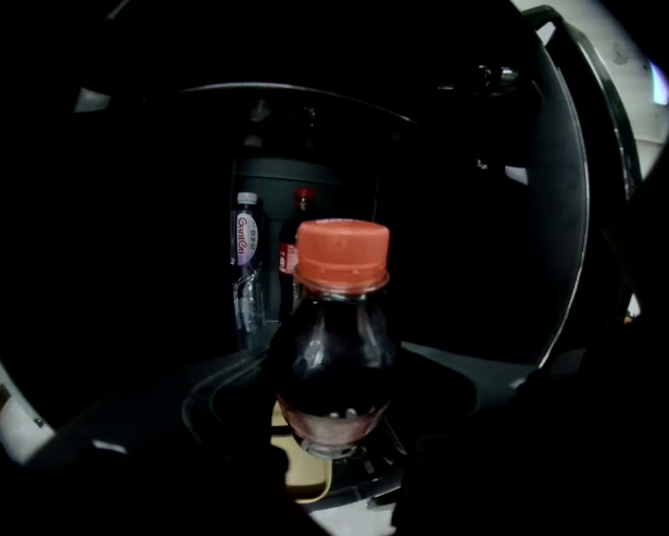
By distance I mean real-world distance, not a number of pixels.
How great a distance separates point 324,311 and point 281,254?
163 millimetres

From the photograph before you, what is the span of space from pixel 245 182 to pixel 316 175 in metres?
0.128

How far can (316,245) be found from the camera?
0.252 ft

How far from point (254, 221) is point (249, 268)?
0.233 ft

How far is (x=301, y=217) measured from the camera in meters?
0.227

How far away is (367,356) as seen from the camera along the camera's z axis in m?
0.082

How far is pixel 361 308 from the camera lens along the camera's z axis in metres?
0.085

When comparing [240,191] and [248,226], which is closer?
[248,226]

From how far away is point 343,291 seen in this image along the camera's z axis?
79 mm

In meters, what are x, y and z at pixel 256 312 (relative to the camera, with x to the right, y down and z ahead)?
(-0.132, 0.076, 0.259)

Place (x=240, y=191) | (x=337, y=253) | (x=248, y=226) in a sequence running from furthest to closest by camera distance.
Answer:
(x=240, y=191), (x=248, y=226), (x=337, y=253)

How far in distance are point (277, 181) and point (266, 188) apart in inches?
0.94

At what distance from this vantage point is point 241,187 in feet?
0.805

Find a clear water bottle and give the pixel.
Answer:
(244, 263)

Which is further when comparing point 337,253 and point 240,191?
point 240,191

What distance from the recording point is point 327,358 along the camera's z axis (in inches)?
3.15

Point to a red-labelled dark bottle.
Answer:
[293,247]

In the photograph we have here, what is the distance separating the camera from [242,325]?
255 mm

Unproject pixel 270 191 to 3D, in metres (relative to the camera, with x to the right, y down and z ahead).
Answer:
(-0.112, -0.135, 0.264)
